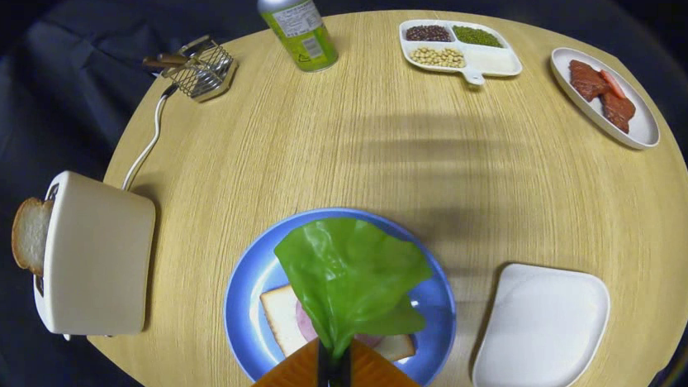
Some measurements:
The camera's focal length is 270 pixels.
Where along the depth axis is the blue plate @ <245, 303>, counting from the camera, in mm?

232 mm

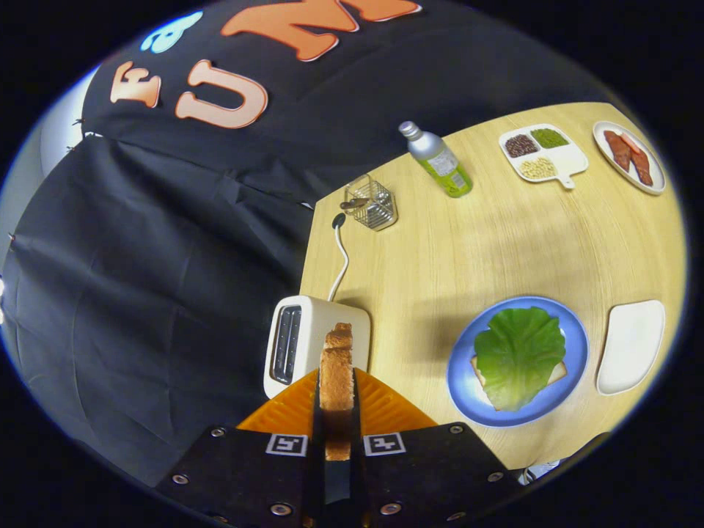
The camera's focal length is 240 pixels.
Where along the depth axis is the blue plate @ <460, 367>, counting from the camera, in mm?

292 mm

